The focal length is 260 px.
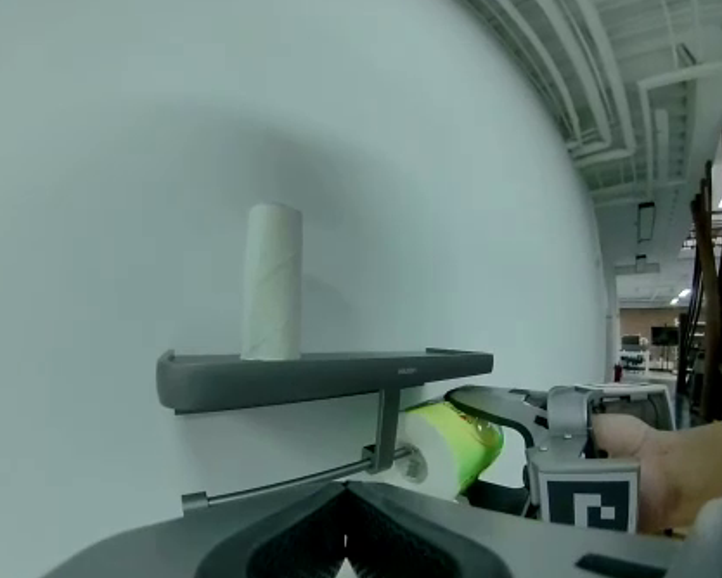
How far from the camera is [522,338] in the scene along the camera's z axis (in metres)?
0.524

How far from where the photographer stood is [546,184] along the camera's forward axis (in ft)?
2.659

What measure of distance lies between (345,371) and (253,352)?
0.060 meters

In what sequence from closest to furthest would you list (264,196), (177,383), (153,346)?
(177,383)
(153,346)
(264,196)

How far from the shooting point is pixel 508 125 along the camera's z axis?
680mm

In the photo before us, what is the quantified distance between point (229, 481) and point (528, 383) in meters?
0.644

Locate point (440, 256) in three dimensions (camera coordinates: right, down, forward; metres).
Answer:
(0.111, -0.047, 0.366)

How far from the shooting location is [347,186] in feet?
0.928

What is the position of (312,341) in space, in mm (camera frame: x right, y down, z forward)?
(-44, 48, 232)

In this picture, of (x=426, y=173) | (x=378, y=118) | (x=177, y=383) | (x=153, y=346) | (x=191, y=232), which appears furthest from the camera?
(x=426, y=173)

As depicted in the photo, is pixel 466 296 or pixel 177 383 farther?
pixel 466 296

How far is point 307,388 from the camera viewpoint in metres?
0.125

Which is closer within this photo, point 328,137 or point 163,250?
point 163,250

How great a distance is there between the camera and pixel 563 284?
2.649ft

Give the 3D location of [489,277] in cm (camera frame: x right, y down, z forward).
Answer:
(22.8, -2.6, 45.0)

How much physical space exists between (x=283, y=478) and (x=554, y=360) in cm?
84.3

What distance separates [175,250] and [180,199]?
0.136 feet

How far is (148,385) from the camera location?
0.477 ft

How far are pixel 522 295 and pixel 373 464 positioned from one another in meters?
0.530

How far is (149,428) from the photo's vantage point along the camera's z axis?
13.9 centimetres

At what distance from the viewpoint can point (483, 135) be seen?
0.543m

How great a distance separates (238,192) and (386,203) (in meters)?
0.171

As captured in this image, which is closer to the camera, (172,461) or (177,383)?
(177,383)
